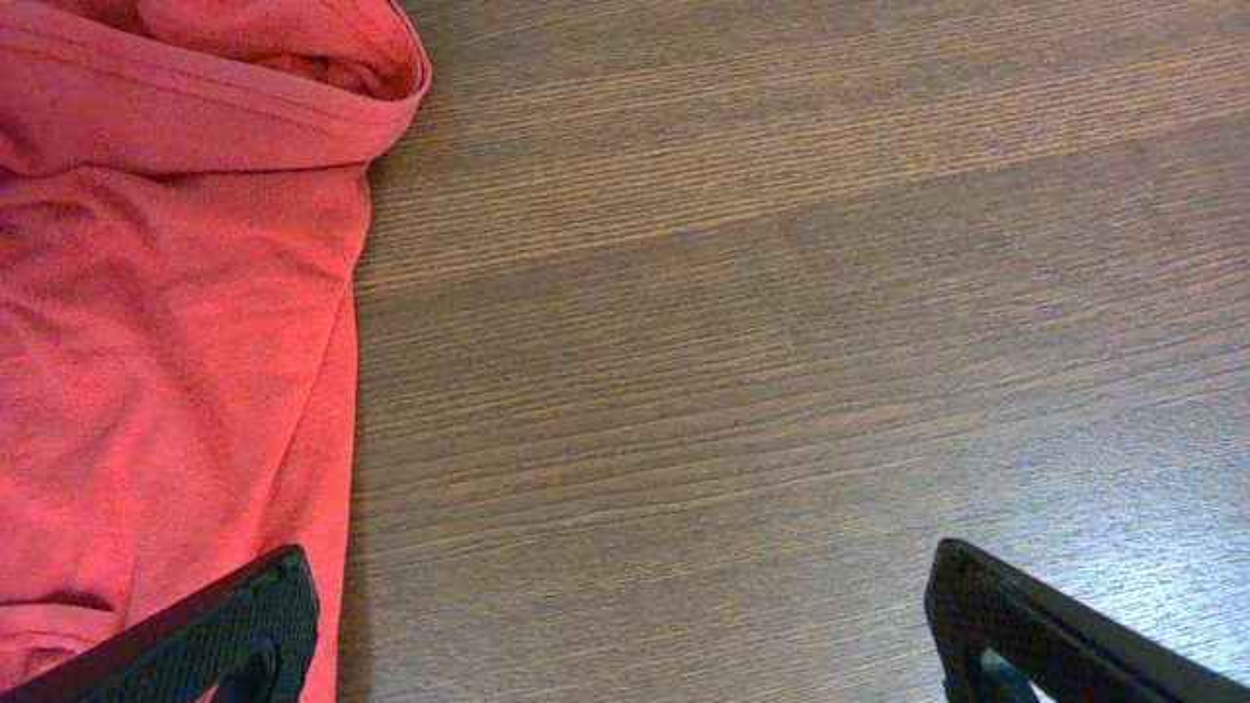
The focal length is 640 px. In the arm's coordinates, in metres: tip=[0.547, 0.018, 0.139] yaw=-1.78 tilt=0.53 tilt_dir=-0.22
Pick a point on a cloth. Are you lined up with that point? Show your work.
Cloth: pixel (202, 114)
Spot straight below the gripper: (620, 470)
Error right in the image ~ -0.144 m
Error up in the image ~ 0.123 m
Image right, in the arm's axes = (cos(yaw), sin(yaw)) = (cos(-1.78), sin(-1.78)) = (-0.208, -0.978)
Image up, in the arm's axes = (-sin(yaw), cos(yaw)) = (0.978, -0.208)
Move = error right * image right + error up * image up = -0.144 * (-0.208, -0.978) + 0.123 * (0.978, -0.208) = (0.150, 0.115) m
New position = tip + move = (0.547, 0.018) + (0.150, 0.115) = (0.697, 0.133) m
Distance to move = sqrt(0.150**2 + 0.115**2) = 0.189 m
Lined up (within 0.02 m)? 0.189 >= 0.02, so no
